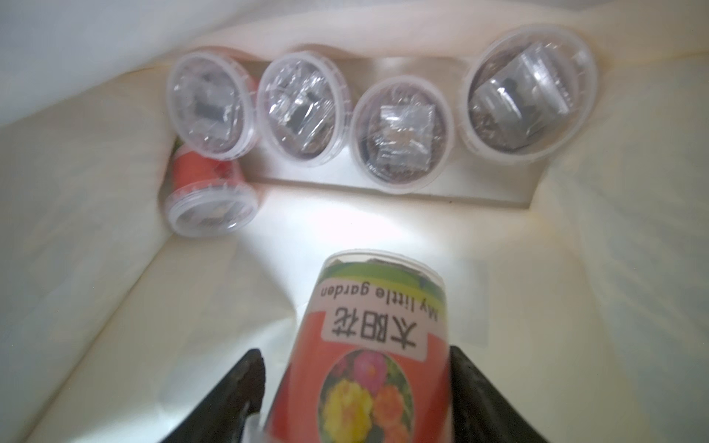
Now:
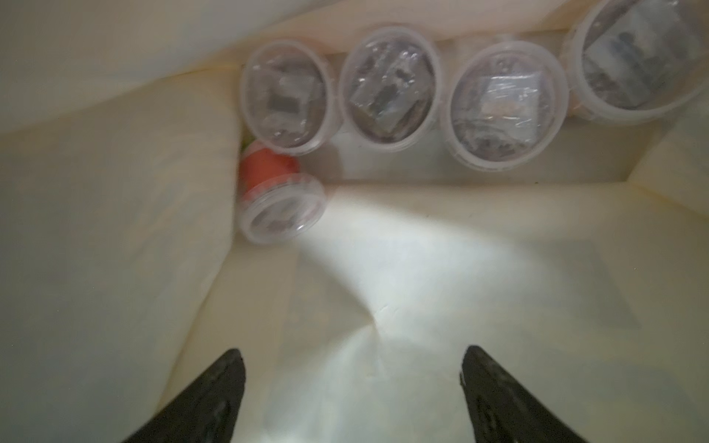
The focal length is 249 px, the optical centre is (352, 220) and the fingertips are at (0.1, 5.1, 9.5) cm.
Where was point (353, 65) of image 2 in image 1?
[269, 83]
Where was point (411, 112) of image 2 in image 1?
[321, 133]
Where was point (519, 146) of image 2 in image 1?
[416, 172]
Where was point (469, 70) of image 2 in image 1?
[373, 97]
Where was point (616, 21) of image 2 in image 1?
[506, 65]
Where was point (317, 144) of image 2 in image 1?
[242, 150]
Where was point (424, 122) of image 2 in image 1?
[331, 143]
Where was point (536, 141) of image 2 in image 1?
[429, 169]
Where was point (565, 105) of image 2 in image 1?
[454, 139]
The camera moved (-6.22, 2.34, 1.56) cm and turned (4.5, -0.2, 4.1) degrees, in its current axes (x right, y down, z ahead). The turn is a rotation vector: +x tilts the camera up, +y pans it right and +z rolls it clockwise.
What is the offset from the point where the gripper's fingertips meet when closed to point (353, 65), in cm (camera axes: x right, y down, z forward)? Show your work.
Same point in image 1: (269, 83)
Lens distortion: small
Corrected for the turn = (269, 83) rotated by (-4.5, 0.2, -4.1) degrees = (265, 113)
Parallax in x = 265 − 353 = -88 px
Pixels from centre = 265 − 352 = -87 px
Depth = (focal length × move right − pixels from centre × move ahead) ÷ parallax = (249 × (-6.22) − (-87) × 1.56) ÷ (-88) = (-1548.78 − (-135.72)) ÷ (-88) = -1413.06 ÷ (-88) = 16.1 cm
Right of the camera ≈ 0.1 cm
Down from the camera ≈ -9.4 cm
From the fingertips = (right, down, depth) − fingertips = (0.1, -9.4, 16.1) − (0.1, 5.1, 9.5) = (0.0, -14.5, 6.6) cm
Between the fingers? no
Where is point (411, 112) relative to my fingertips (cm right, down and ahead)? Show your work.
Same point in image 1: (321, 133)
Lens distortion: small
Corrected for the turn = (321, 133) rotated by (-4.5, 0.2, -4.1) degrees = (317, 157)
Parallax in x = 317 − 411 = -94 px
Pixels from centre = 317 − 352 = -35 px
Depth = (focal length × move right − pixels from centre × move ahead) ÷ parallax = (249 × (-6.22) − (-35) × 1.56) ÷ (-94) = (-1548.78 − (-54.6)) ÷ (-94) = -1494.18 ÷ (-94) = 15.9 cm
Right of the camera ≈ 3.8 cm
Down from the camera ≈ -6.5 cm
From the fingertips = (right, down, depth) − fingertips = (3.8, -6.5, 15.9) − (0.1, 5.1, 9.5) = (3.7, -11.6, 6.4) cm
Between the fingers? no
